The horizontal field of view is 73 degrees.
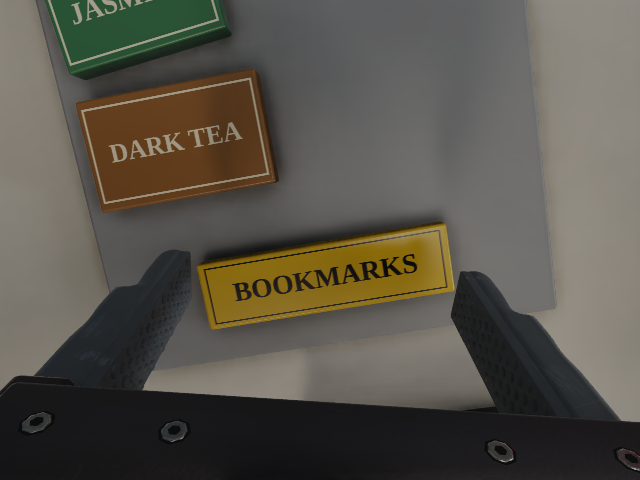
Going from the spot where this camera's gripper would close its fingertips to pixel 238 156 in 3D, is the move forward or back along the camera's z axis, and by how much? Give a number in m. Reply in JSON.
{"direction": "forward", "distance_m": 0.049}

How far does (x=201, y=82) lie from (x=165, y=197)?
0.192ft

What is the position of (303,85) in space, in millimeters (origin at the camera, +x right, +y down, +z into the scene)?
(-8, -78, 219)

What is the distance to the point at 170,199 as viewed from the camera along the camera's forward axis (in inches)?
8.51

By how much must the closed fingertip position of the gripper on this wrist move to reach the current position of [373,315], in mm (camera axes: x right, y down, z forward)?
(28, 24, 73)

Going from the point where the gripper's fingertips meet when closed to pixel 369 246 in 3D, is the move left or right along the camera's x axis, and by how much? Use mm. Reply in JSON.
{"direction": "right", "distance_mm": 24}

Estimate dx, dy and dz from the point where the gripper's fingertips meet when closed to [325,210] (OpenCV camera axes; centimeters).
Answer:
(0.1, -3.2, 6.5)

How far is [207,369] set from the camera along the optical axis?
0.254m

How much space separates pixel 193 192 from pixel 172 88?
5.0 centimetres

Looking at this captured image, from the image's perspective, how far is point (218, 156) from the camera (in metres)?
0.212

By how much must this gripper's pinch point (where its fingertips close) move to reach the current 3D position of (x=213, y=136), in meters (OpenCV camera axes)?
(-0.053, -0.067, 0.048)

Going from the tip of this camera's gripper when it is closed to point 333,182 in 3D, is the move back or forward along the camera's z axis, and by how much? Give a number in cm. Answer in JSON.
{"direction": "forward", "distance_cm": 6.3}

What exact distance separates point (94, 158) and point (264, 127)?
0.282ft

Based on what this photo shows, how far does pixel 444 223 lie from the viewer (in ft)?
0.716

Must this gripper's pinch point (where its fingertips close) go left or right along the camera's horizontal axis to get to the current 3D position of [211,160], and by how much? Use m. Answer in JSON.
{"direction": "left", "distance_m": 0.055}

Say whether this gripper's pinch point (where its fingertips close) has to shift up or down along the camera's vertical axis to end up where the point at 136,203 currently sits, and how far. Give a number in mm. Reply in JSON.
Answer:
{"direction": "up", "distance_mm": 35}

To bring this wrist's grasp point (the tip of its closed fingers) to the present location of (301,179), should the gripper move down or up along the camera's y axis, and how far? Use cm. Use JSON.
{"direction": "up", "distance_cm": 4.8}

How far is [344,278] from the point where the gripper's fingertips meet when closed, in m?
0.061

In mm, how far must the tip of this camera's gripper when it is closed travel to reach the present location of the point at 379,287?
67

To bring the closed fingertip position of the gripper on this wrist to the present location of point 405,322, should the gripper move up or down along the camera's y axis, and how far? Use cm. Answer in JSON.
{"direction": "down", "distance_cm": 2.8}
